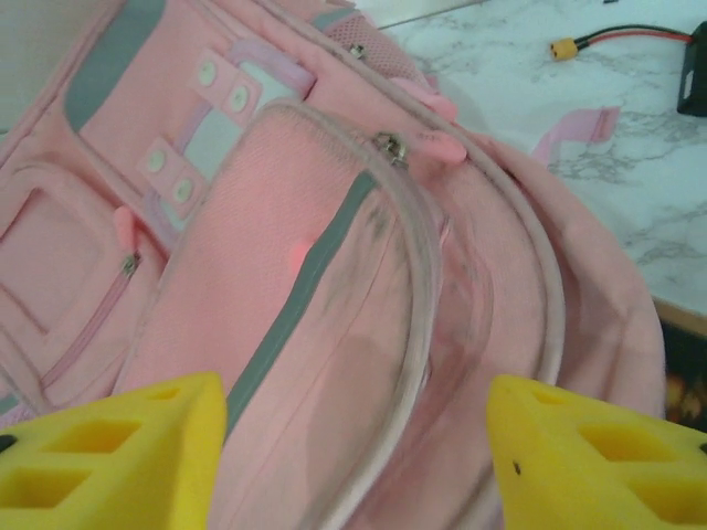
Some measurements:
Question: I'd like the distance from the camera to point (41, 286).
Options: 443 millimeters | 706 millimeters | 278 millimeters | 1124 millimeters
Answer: 278 millimeters

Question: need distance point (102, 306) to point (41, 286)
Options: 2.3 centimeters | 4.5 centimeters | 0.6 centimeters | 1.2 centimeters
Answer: 4.5 centimeters

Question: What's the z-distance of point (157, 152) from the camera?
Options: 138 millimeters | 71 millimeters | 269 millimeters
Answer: 269 millimeters

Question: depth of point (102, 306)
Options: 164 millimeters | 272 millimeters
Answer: 272 millimeters

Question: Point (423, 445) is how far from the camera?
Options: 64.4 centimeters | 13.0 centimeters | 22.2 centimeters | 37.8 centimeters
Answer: 13.0 centimeters

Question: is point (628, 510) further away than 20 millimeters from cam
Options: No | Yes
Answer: Yes

